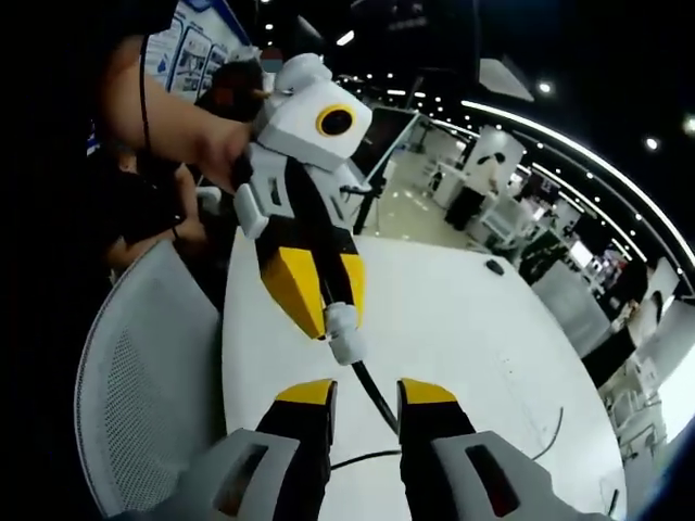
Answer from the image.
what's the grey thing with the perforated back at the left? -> It's a chair.
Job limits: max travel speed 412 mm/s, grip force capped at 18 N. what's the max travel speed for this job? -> 412 mm/s
I'm checking: the spot located at column 339, row 329 further than 5 centimetres from the camera? -> yes
How much distance lies between the spot located at column 339, row 329 and pixel column 402, row 397, point to point? Round it. Use a full sentence. -> The spot located at column 339, row 329 and pixel column 402, row 397 sit about 5 centimetres from each other.
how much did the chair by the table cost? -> The photo can't tell me what the chair cost.
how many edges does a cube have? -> 12 edges
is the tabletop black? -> No, the tabletop is white.
